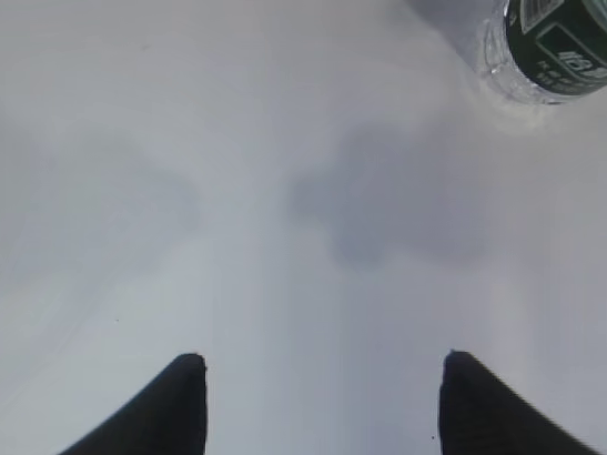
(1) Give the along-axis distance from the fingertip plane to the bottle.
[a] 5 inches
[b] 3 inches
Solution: a
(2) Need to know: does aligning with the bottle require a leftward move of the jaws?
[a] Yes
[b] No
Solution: b
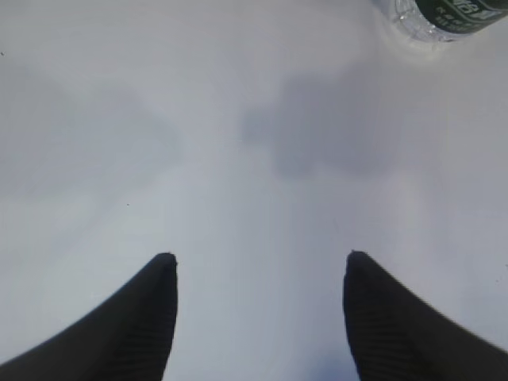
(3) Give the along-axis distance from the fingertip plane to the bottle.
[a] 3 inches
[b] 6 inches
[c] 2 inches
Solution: b
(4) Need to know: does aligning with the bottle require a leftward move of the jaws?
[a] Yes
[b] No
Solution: b
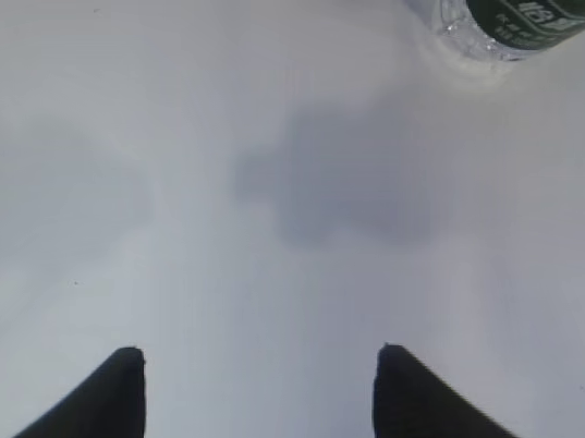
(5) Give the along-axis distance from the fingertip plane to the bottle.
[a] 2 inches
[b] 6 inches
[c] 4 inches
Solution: b
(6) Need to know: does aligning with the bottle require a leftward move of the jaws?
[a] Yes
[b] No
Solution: b
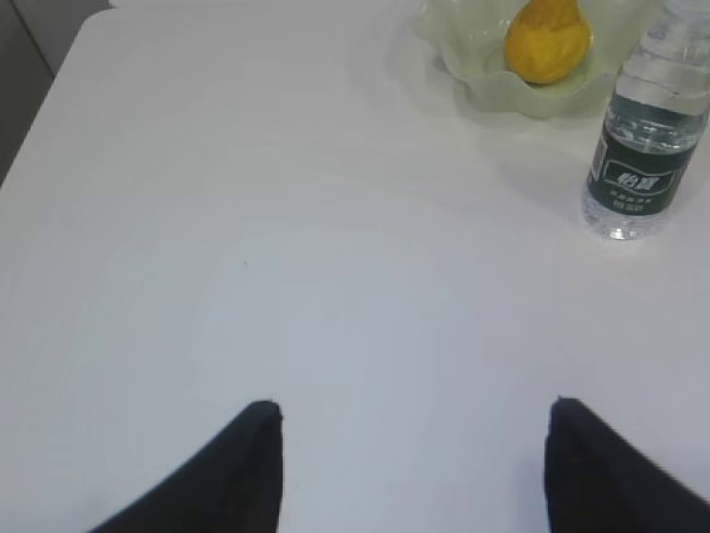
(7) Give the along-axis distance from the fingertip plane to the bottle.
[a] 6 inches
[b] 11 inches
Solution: b
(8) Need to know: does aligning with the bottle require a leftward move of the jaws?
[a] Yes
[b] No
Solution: b
